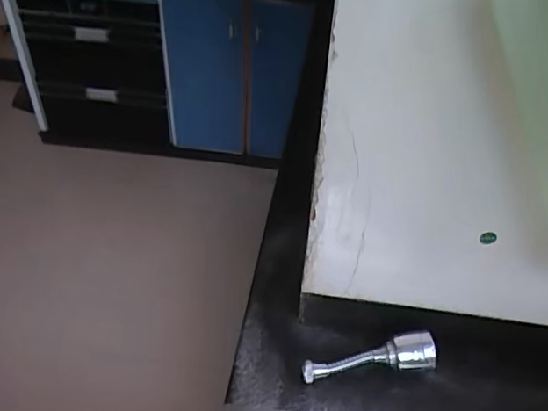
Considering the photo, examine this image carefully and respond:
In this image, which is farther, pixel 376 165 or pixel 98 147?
pixel 98 147

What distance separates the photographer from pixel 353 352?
0.574 meters

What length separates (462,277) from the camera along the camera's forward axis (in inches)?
21.27

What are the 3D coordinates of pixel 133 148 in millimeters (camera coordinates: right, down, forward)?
(-570, -231, 2042)

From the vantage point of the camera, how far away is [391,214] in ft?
1.669

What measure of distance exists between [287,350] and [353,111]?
0.310m

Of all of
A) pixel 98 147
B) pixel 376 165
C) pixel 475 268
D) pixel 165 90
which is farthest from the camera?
pixel 98 147

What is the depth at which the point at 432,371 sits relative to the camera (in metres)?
0.579

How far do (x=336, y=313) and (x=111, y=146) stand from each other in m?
1.667

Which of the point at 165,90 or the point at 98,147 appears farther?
the point at 98,147

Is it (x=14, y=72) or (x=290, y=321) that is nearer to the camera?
(x=290, y=321)

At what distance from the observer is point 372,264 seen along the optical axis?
21.79 inches

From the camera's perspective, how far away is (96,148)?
2077mm

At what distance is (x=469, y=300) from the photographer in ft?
1.828

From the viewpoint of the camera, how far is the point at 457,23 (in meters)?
0.357

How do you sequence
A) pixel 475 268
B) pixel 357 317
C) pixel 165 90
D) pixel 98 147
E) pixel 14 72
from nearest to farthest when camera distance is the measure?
pixel 475 268 → pixel 357 317 → pixel 165 90 → pixel 98 147 → pixel 14 72

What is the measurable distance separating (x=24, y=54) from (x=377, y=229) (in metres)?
1.773

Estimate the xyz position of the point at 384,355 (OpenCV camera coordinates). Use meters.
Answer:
(0.127, 0.172, 0.569)

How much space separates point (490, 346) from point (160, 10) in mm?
1414

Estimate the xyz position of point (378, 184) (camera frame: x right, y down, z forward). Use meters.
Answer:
(0.102, -0.020, 0.486)

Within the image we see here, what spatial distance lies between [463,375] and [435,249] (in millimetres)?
169

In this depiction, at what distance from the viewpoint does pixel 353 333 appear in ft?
1.995

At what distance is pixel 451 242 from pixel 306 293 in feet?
0.586
